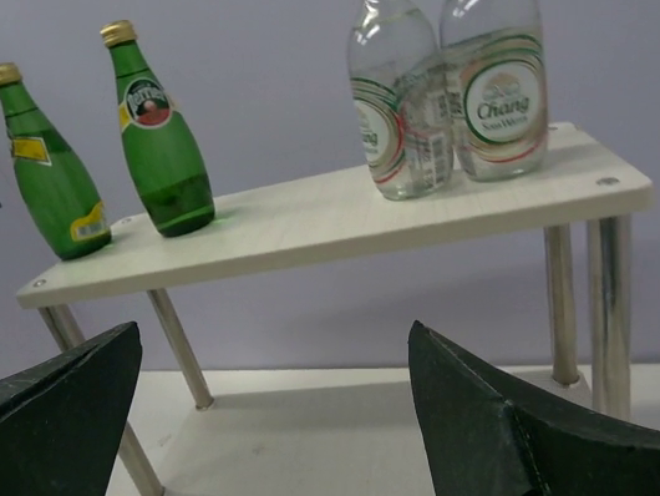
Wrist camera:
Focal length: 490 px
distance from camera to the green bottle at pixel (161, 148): 17.0 in
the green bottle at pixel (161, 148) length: 7.3 in
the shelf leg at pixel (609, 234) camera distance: 12.2 in
